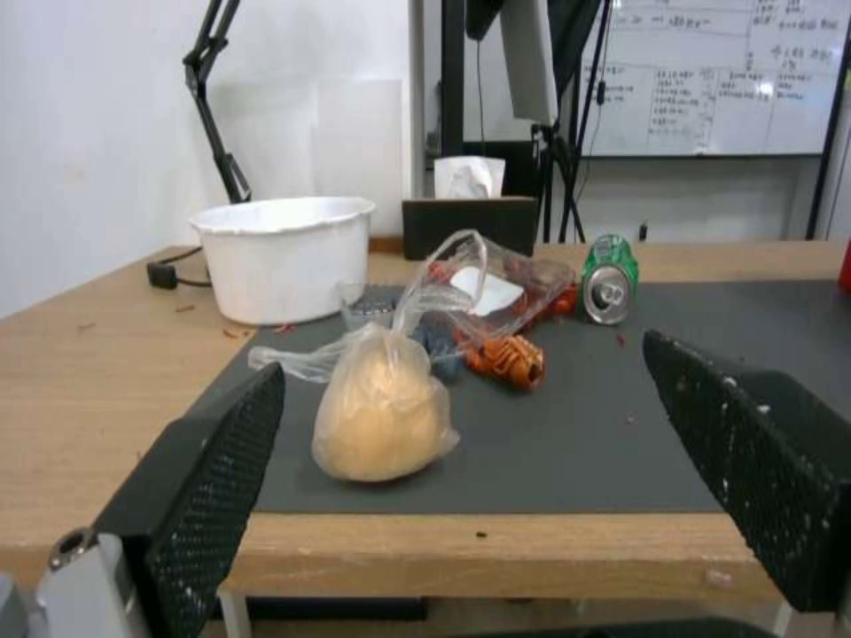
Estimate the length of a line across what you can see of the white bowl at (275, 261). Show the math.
True span ≈ 18.5 cm
Edges: (208, 268), (367, 253)
Apparent span = √((367 − 208)² + (268 − 253)²) = 160 px
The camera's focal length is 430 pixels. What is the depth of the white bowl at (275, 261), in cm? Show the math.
Depth = focal length × true span ÷ apparent span = 430 × 18.5 ÷ 160 = 49.7 cm
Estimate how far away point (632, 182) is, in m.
2.698
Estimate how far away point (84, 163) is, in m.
0.841
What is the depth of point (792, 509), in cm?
7.2
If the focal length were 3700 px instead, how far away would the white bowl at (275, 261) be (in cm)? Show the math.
Depth = focal length × true span ÷ apparent span = 3700 × 18.5 ÷ 160 = 427.8 cm
